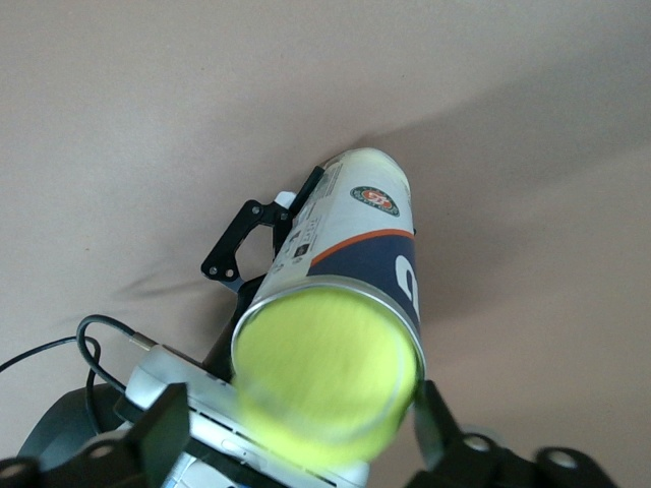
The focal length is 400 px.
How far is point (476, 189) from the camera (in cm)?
31.5
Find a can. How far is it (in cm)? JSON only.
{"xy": [349, 241], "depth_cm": 16.6}
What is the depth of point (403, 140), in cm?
30.5
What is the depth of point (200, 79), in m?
0.304
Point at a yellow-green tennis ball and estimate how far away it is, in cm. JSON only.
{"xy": [323, 358], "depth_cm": 13.8}
